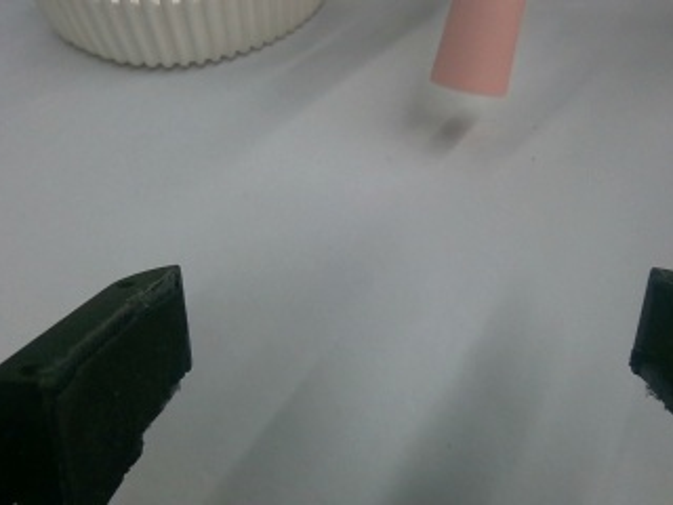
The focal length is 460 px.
Q: From the camera, how far is point (104, 430)? Tell me briefly.
A: The camera is 0.066 m from point (104, 430).
Q: is the basket located at (181, 26) more distant from the lens than point (625, 430)
Return a boolean.
A: true
Q: Are the camera and point (579, 19) separated by more than 0.35 m? Return a boolean.
A: false
Q: Between point (539, 304) and point (423, 49), which is at greater depth? Tell me briefly.
A: Point (423, 49), by depth.
Q: From this vantage point, how far off is point (503, 463)? Tell me briefly.
A: The depth is 0.121 m.
